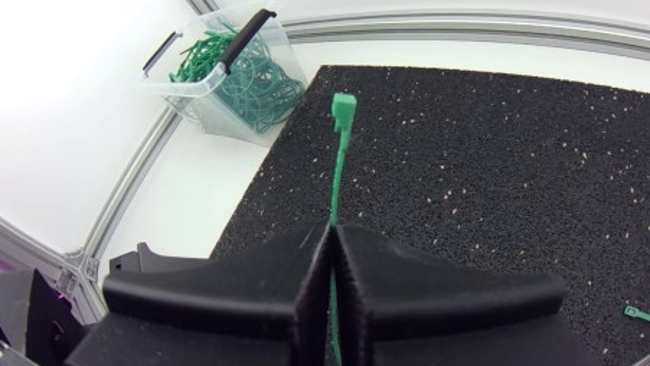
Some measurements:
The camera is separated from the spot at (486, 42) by 0.432 m.
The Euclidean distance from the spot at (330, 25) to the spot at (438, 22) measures 0.218 m.
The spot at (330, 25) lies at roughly 0.577 m from the camera.
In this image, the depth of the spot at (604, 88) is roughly 0.291 m.
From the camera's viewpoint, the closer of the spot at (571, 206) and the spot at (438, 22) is the spot at (571, 206).
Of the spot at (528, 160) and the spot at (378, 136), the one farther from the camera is the spot at (378, 136).
